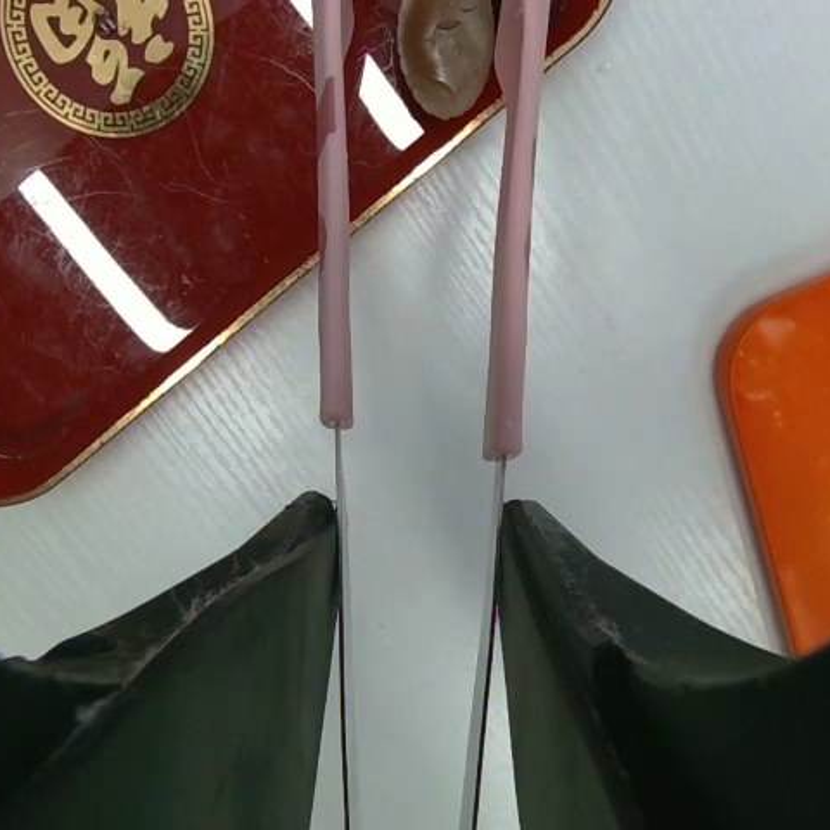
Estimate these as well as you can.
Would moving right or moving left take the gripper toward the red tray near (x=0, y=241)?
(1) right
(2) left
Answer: 2
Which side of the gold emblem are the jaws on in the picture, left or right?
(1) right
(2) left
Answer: 1
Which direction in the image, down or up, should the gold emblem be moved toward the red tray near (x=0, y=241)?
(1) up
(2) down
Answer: 2
